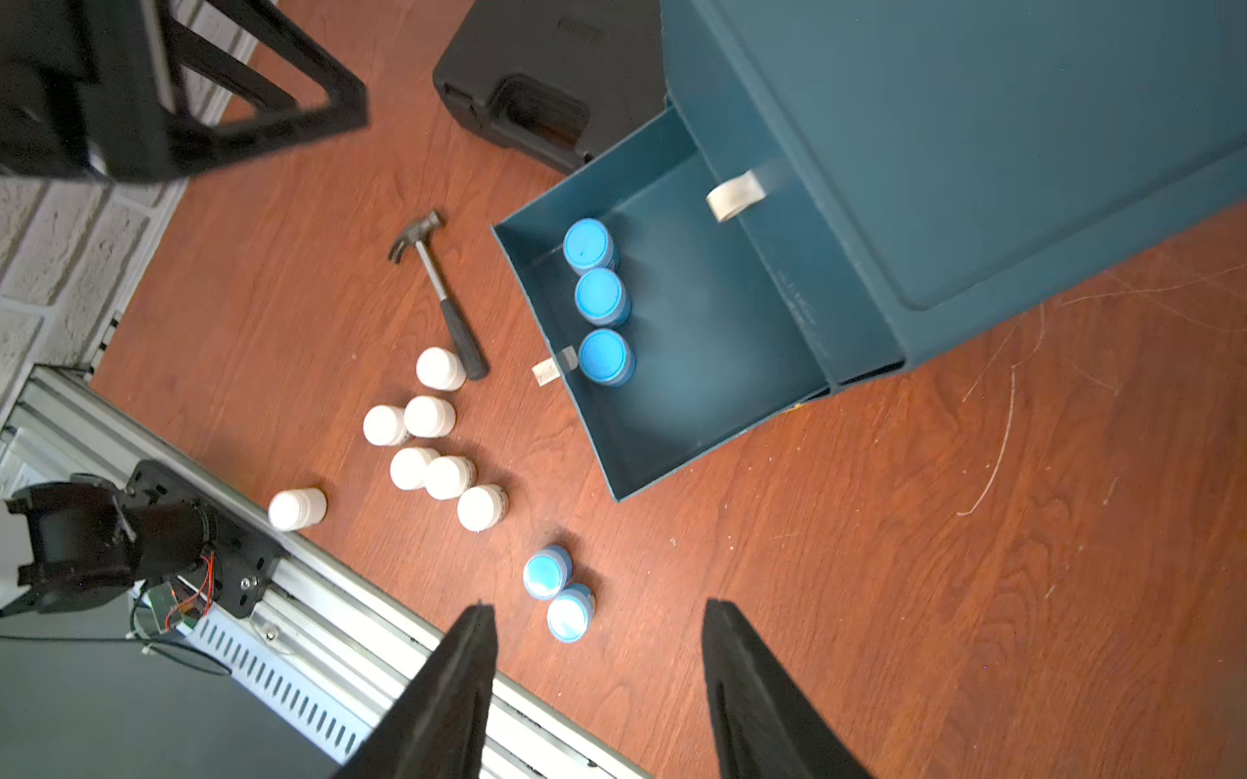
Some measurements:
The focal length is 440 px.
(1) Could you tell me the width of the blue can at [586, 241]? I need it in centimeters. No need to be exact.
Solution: roughly 3cm
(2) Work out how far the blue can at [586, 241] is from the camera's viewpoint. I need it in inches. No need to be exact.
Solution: roughly 12in
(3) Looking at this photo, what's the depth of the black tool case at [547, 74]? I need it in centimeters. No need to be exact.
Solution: roughly 37cm
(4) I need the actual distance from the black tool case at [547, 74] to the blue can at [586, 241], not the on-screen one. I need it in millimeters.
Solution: roughly 172mm
